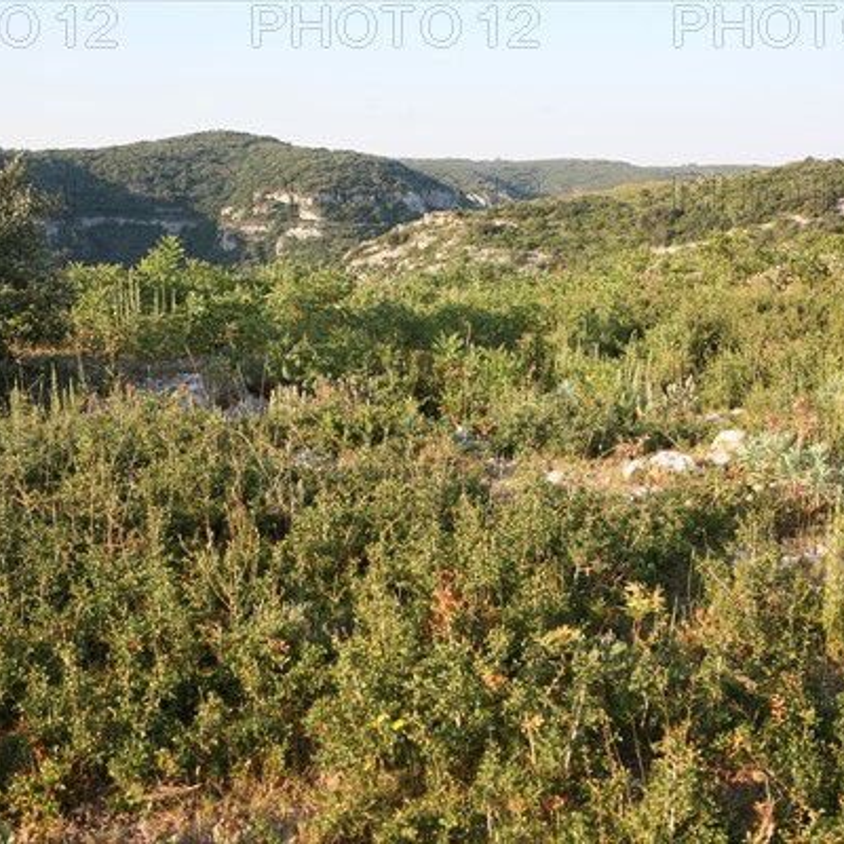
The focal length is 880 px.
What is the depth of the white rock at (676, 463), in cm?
618.0
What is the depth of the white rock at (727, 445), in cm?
645.7
